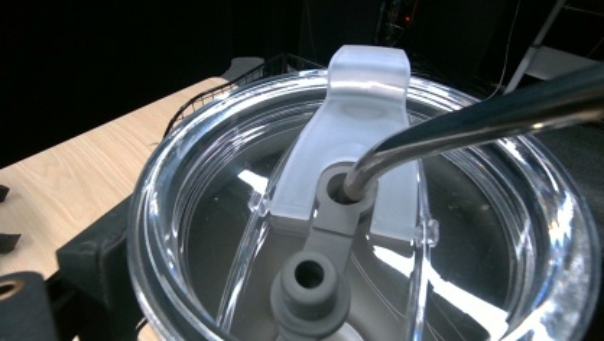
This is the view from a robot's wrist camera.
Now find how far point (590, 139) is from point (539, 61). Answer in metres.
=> 0.494 m
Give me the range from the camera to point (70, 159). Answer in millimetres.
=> It's roughly 479 mm from the lens.
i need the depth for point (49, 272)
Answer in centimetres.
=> Approximately 35.2 cm.
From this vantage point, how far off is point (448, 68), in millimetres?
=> Looks like 1576 mm.
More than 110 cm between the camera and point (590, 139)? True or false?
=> True.
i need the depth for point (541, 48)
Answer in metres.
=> Approximately 1.433 m.
